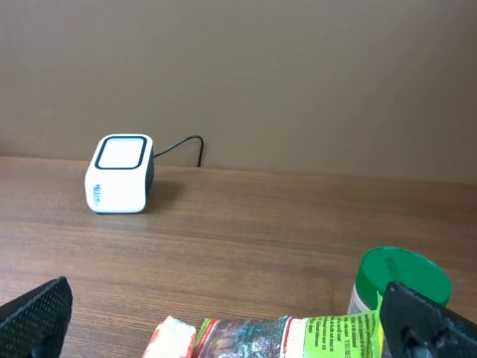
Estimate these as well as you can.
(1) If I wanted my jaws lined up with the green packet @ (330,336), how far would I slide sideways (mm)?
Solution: right 71 mm
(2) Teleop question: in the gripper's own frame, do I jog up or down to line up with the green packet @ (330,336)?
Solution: down
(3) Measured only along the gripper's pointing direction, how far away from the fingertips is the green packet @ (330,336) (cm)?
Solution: 8.5 cm
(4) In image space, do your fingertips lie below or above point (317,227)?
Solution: below
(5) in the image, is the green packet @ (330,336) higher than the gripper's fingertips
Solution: no
